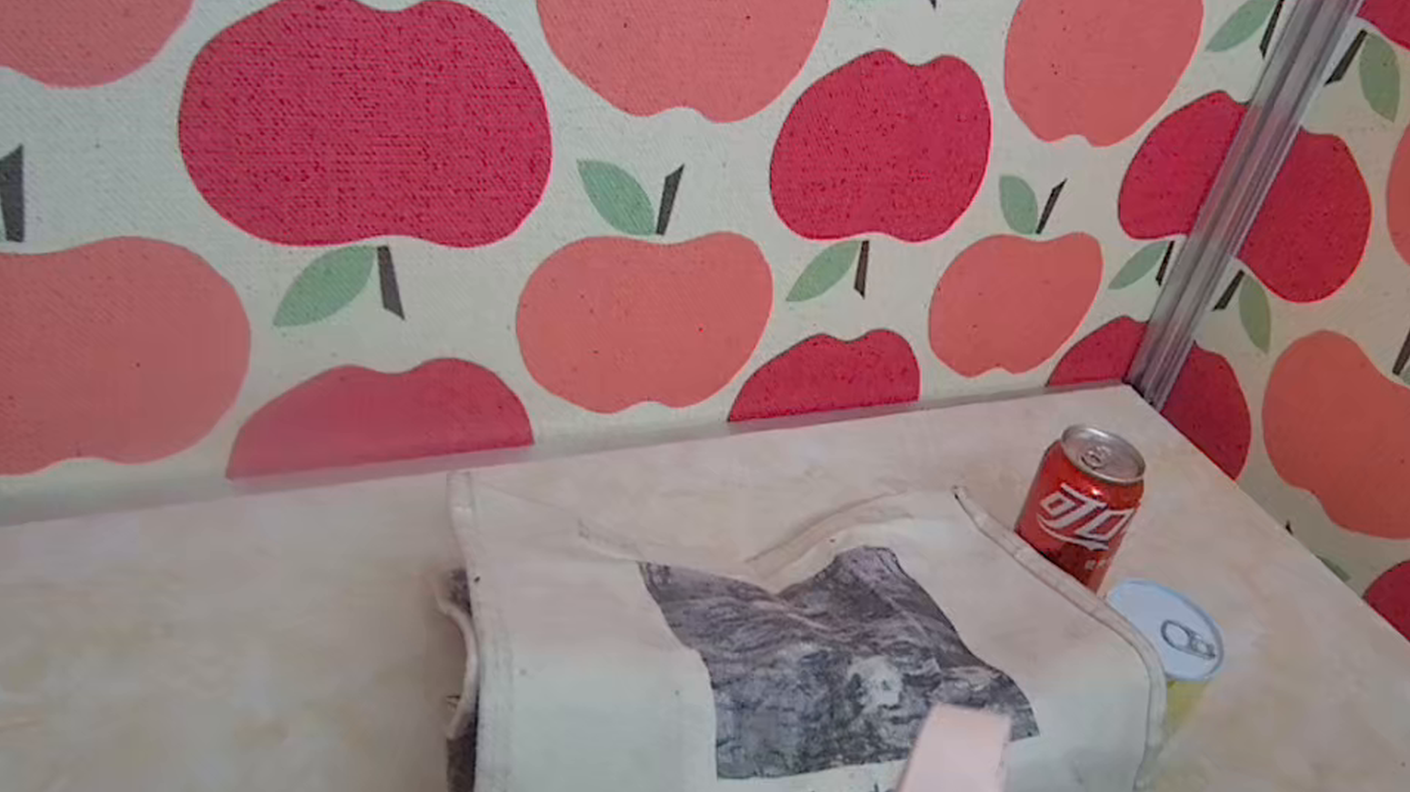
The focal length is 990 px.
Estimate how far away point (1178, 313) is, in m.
0.964
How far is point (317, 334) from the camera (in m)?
0.587
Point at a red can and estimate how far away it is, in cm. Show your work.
Position in the image: (1090, 479)
Edge pixels: (1052, 562), (1113, 434)
Size in pixels = √((1113 − 1052)² + (562 − 434)²) = 142 px
True size ≈ 8.4 cm
Depth = focal length × true size / size in pixels = 990 × 8.4 / 142 = 58.6 cm
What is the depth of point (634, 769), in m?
0.398
